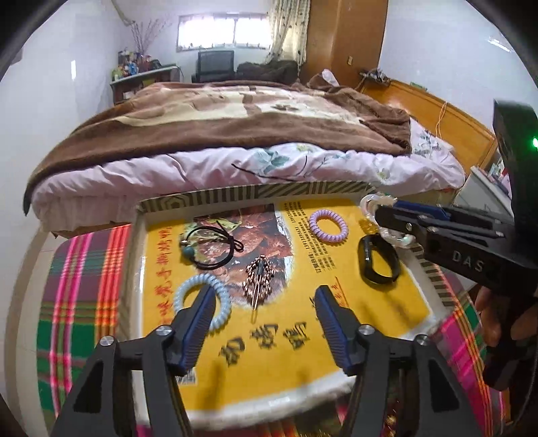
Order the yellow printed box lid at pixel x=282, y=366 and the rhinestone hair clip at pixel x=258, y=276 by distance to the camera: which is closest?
The yellow printed box lid.
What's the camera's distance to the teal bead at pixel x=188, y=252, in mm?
~199 millimetres.
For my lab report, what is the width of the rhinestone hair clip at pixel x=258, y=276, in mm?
~25 millimetres.
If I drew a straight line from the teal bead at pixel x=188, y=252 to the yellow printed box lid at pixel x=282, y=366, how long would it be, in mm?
~140 millimetres.
